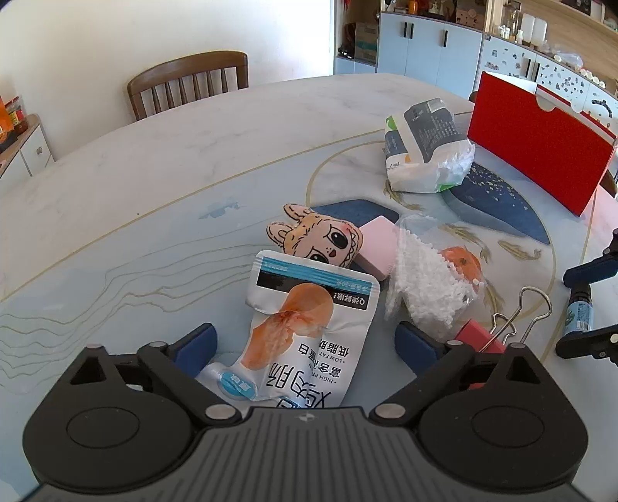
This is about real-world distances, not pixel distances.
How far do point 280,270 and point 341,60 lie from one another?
10.550 feet

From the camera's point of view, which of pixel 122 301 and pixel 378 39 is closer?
pixel 122 301

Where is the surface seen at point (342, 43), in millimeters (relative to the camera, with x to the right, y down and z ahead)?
(388, -2247, 2425)

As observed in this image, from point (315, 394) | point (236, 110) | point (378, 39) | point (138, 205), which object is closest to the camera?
point (315, 394)

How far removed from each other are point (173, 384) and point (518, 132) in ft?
1.400

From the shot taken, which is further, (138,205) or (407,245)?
(138,205)

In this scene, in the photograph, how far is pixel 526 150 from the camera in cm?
27.8

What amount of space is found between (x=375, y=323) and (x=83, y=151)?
50.4 cm

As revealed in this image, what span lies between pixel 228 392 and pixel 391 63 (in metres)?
2.800

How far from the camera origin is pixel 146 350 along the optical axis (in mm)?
85

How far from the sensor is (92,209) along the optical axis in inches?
9.62

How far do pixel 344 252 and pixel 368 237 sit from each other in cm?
3.5

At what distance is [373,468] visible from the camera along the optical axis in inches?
1.65

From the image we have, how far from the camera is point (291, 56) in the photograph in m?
1.072

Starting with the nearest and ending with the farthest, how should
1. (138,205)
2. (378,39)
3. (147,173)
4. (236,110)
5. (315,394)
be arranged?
(315,394), (138,205), (147,173), (236,110), (378,39)

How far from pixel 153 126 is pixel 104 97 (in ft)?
2.320

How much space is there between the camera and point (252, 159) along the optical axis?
0.291m

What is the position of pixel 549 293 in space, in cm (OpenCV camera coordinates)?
(19.7, 3.0, 17.1)

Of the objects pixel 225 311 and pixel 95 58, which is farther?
pixel 95 58

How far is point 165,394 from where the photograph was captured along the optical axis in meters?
0.069

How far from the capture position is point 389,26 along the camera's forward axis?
72.91 inches

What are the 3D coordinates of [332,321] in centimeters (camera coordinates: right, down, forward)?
(1.4, 3.5, 15.4)

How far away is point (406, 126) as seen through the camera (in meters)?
0.274
